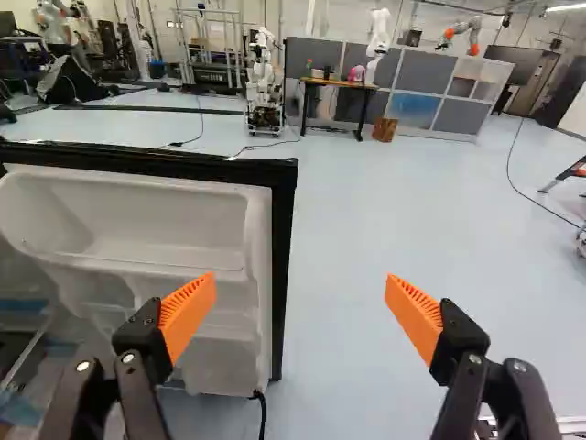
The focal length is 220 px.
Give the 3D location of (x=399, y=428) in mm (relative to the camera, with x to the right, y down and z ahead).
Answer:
(317, 645, 700)

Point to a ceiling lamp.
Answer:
(563,7)

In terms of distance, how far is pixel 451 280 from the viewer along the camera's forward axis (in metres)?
1.286

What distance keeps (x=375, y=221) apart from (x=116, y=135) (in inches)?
134.71

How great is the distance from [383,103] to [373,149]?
1.067 m

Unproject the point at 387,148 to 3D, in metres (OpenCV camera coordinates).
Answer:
(1.272, -1.228, 3.244)

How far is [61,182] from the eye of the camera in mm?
310

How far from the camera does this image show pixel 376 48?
8.739 ft

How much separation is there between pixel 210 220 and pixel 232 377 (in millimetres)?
501

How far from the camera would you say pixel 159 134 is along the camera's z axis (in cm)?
297.4

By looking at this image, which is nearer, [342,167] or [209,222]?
[209,222]

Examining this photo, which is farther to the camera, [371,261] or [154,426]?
[371,261]

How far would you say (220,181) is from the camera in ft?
1.011

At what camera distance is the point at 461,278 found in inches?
51.45

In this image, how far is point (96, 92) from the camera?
14.413ft

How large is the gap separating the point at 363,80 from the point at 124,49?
8.308 meters

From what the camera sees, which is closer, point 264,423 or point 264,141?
point 264,423

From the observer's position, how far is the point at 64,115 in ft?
11.229
